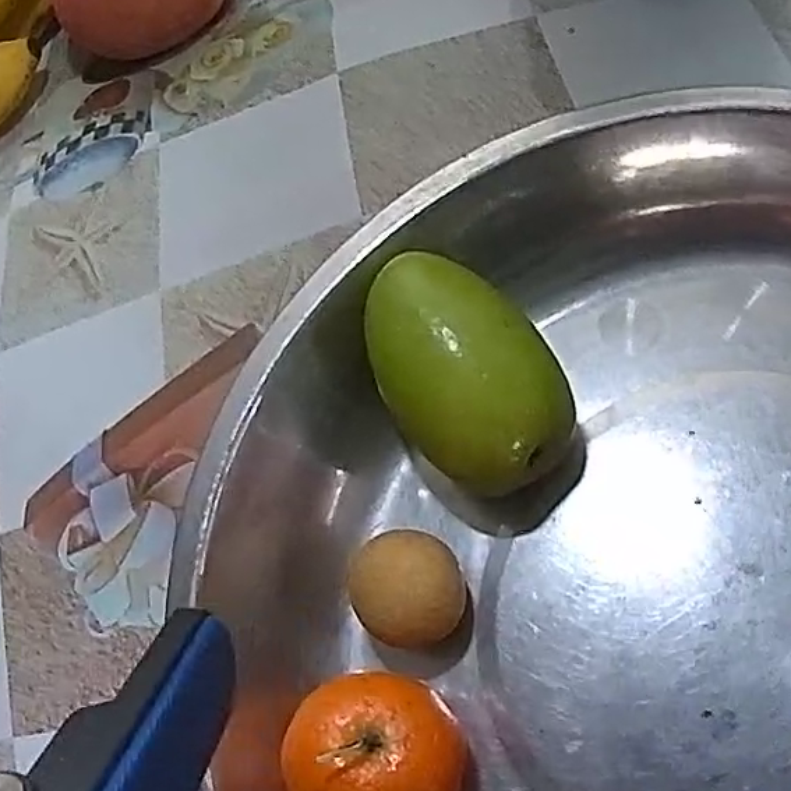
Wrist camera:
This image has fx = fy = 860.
[request] is the small tan fruit seen at <408, 590> thinner than 5 cm across
[reply] yes
[request] Can you estimate how long the green fruit seen at <469, 375> is? Answer in cm.
[reply] 5.7
[request] Give the depth of the metal bowl seen at <763, 282> relative to the camera. Answer in cm.
[reply] 20.3
[request] I'd like to know the width of the green fruit seen at <469, 375>. Answer in cm.
[reply] 3.6
